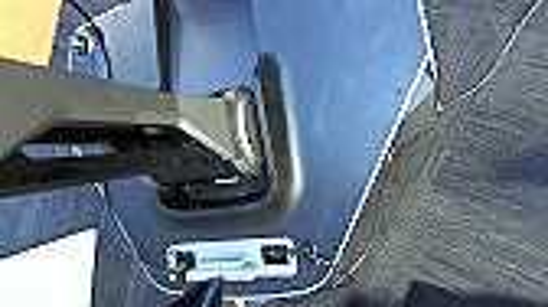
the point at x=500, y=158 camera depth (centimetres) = 56.9
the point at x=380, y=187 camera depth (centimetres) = 64.9
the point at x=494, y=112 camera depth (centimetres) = 56.8
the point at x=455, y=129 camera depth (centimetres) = 59.2
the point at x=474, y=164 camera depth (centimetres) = 58.3
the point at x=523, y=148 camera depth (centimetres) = 55.7
